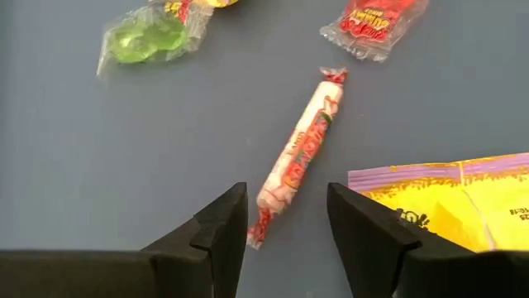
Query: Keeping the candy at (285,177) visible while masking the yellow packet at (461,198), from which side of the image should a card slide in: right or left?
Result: Right
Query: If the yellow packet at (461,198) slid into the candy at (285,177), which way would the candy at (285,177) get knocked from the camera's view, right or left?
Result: Left
